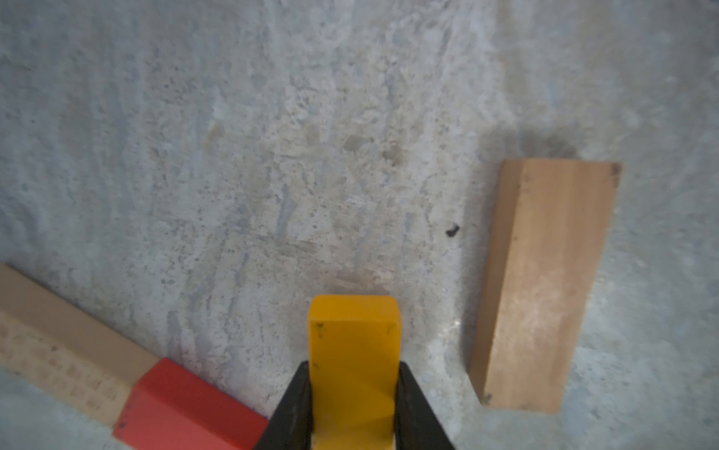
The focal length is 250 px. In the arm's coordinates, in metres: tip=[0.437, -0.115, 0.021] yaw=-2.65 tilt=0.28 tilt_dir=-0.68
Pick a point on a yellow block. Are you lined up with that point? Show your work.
Yellow block: at (354, 335)
Going straight down, the gripper lands at: (354, 371)
Offset right in the image: about 0.002 m
Offset up in the image: about 0.025 m
Image right, in the arm's axes = (cos(yaw), sin(yaw)) = (cos(-2.65), sin(-2.65)) = (-0.882, -0.472)
Image up, in the arm's axes = (-sin(yaw), cos(yaw)) = (0.472, -0.882)
Move = offset right * image right + offset up * image up = 0.002 * (-0.882, -0.472) + 0.025 * (0.472, -0.882) = (0.010, -0.023) m
Target = tip + move = (0.437, -0.115) + (0.010, -0.023) = (0.447, -0.138) m
Distance to move = sqrt(0.010^2 + (-0.023)^2) = 0.025 m
Lined up (within 0.02 m)? 0.025 >= 0.02, so no
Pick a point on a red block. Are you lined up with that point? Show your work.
Red block: at (187, 404)
Going straight down, the gripper lands at: (354, 371)
Offset right in the image: about -0.062 m
Offset up in the image: about -0.011 m
Image right, in the arm's axes = (cos(yaw), sin(yaw)) = (cos(-2.65), sin(-2.65)) = (-0.882, -0.472)
Image up, in the arm's axes = (-sin(yaw), cos(yaw)) = (0.472, -0.882)
Move = offset right * image right + offset up * image up = -0.062 * (-0.882, -0.472) + (-0.011) * (0.472, -0.882) = (0.049, 0.039) m
Target = tip + move = (0.437, -0.115) + (0.049, 0.039) = (0.486, -0.076) m
Distance to move = sqrt(0.049^2 + 0.039^2) = 0.063 m
Lined up (within 0.02 m)? 0.063 >= 0.02, so no
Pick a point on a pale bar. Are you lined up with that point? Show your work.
Pale bar: at (58, 343)
Going straight down, the gripper lands at: (354, 371)
Offset right in the image: about -0.105 m
Offset up in the image: about 0.013 m
Image right, in the arm's axes = (cos(yaw), sin(yaw)) = (cos(-2.65), sin(-2.65)) = (-0.882, -0.472)
Image up, in the arm's axes = (-sin(yaw), cos(yaw)) = (0.472, -0.882)
Move = offset right * image right + offset up * image up = -0.105 * (-0.882, -0.472) + 0.013 * (0.472, -0.882) = (0.099, 0.038) m
Target = tip + move = (0.437, -0.115) + (0.099, 0.038) = (0.536, -0.077) m
Distance to move = sqrt(0.099^2 + 0.038^2) = 0.106 m
Lined up (within 0.02 m)? 0.106 >= 0.02, so no
